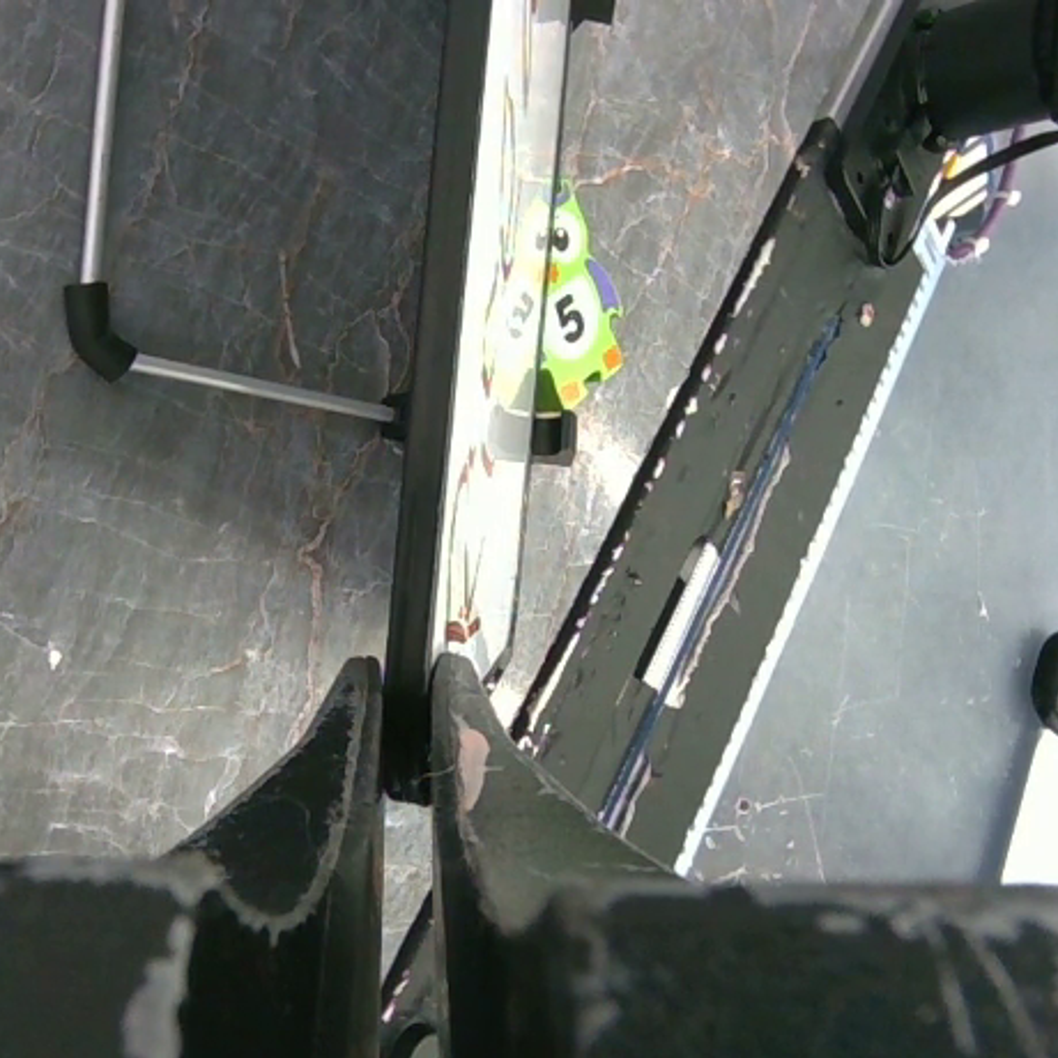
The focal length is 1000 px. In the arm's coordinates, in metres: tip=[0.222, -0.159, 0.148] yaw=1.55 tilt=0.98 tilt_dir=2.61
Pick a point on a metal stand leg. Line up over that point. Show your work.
Metal stand leg: at (109, 355)
Going straight down, the gripper lands at: (93, 599)
Gap right in the image ≈ 0.005 m
Gap up in the image ≈ 0.064 m
Image right, in the arm's axes = (cos(yaw), sin(yaw)) = (cos(1.55), sin(1.55)) = (0.021, 1.000)
Image up, in the arm's axes = (-sin(yaw), cos(yaw)) = (-1.000, 0.021)
Move = gap right * image right + gap up * image up = 0.005 * (0.021, 1.000) + 0.064 * (-1.000, 0.021) = (-0.064, 0.006) m
Goal = tip + move = (0.222, -0.159) + (-0.064, 0.006) = (0.158, -0.153) m
Distance to move = sqrt((-0.064)^2 + 0.006^2) = 0.064 m
Lined up already (within 0.02 m)? 0.064 >= 0.02, so no
